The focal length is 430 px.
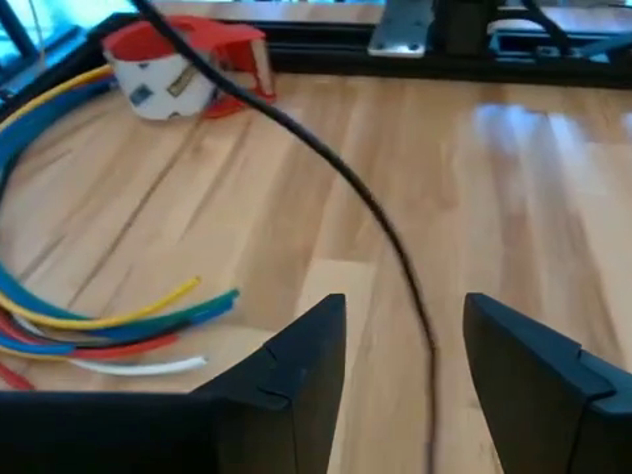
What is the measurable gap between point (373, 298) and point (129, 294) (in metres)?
0.140

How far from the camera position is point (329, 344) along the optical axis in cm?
8.2

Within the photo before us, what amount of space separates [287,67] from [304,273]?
0.810 ft

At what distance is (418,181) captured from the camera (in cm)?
29.6

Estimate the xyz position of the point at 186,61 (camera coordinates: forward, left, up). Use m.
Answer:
(0.347, 0.102, 0.139)

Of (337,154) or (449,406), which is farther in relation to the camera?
(337,154)

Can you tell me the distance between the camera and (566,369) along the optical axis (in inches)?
2.36

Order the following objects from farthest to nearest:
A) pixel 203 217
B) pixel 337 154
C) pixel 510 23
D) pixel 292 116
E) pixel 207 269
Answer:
pixel 510 23 → pixel 292 116 → pixel 337 154 → pixel 203 217 → pixel 207 269

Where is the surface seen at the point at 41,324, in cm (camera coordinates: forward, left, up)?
(24.2, 14.7, -4.7)

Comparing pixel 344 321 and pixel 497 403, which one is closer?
pixel 497 403

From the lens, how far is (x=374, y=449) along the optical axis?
0.600 ft

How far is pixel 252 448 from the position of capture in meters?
0.045

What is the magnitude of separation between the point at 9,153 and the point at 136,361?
231mm

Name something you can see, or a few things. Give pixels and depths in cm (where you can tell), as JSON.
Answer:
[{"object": "red tape dispenser", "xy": [179, 66], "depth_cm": 34.6}, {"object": "cord strand", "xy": [429, 382]}]

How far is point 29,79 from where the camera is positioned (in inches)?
16.12

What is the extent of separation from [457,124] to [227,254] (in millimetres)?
209

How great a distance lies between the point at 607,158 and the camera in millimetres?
292

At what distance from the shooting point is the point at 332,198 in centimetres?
29.3
